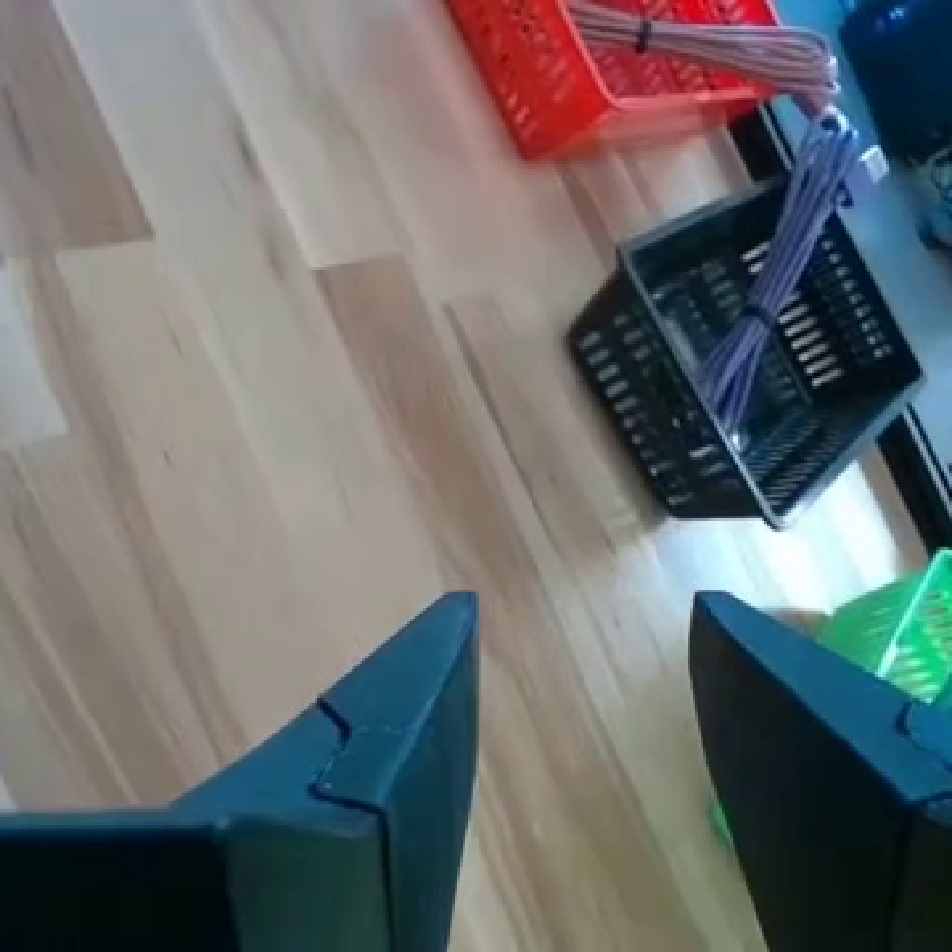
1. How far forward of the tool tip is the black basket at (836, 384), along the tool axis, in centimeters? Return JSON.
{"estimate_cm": 30}
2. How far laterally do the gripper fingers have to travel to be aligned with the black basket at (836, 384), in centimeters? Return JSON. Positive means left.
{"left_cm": -14}
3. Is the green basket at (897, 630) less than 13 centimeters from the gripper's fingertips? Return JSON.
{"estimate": false}
